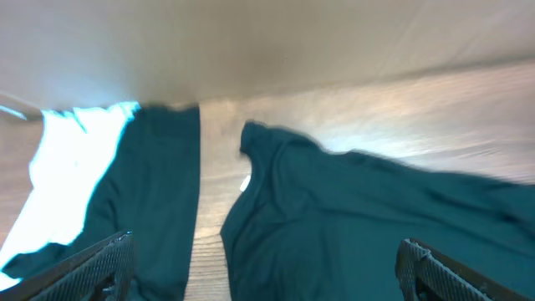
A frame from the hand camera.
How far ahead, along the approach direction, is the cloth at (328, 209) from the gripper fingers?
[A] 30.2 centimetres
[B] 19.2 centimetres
A
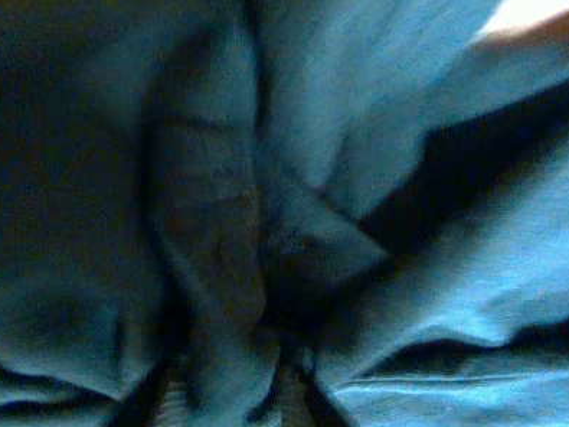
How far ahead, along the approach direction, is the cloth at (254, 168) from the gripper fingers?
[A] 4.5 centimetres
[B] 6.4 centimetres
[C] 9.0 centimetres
A
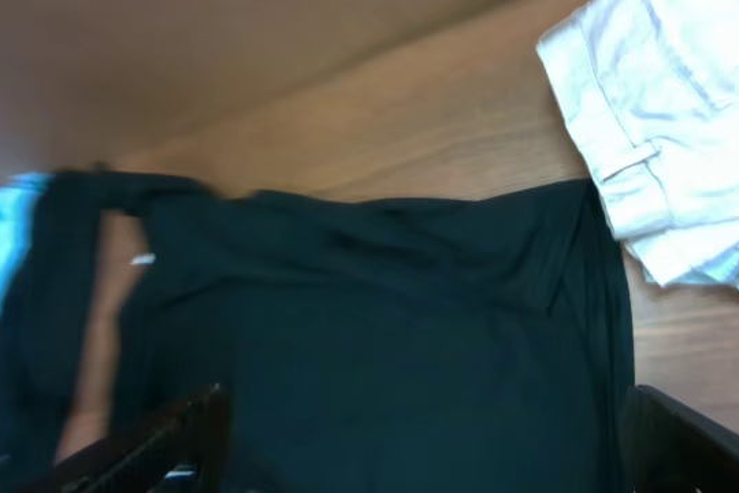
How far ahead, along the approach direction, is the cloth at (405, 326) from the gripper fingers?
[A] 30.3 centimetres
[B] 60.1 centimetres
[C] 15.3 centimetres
A
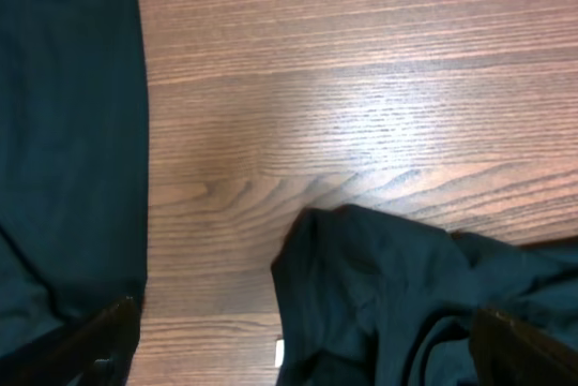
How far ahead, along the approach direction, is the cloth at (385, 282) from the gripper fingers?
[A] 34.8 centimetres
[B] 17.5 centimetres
B
